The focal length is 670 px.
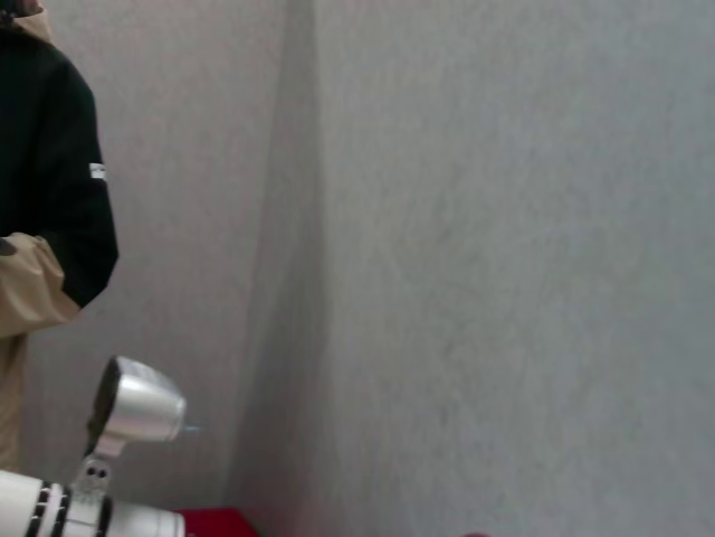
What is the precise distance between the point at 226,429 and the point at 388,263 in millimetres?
768

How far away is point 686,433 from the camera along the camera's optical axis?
0.575 metres

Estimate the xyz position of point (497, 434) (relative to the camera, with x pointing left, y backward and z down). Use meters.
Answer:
(-0.151, -0.771, 0.187)

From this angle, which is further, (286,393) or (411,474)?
(286,393)

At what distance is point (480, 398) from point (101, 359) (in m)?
1.028

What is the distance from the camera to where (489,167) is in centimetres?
85.9

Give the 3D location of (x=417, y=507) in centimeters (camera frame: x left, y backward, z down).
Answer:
(-6.9, -89.2, 31.1)

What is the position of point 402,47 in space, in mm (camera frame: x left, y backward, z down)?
(-62, -1107, -362)

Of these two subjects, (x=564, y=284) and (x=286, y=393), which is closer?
(x=564, y=284)

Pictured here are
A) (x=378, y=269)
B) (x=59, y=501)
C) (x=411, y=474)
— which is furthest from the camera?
(x=378, y=269)

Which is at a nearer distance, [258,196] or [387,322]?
[387,322]

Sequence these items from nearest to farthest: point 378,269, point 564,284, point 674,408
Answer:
point 674,408
point 564,284
point 378,269

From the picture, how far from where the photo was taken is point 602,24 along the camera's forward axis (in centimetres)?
72.5

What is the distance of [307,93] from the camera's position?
145.8cm

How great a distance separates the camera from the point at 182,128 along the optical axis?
1568mm

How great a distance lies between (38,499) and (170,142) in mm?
1288

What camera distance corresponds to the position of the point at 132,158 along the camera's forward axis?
154.0 cm

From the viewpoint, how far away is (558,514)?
68.1cm

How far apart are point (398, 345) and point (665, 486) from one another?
0.466 m

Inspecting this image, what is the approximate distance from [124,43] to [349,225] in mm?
742

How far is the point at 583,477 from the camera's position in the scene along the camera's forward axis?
659 millimetres

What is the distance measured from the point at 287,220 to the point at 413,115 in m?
0.509

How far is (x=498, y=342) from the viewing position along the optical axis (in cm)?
79.5
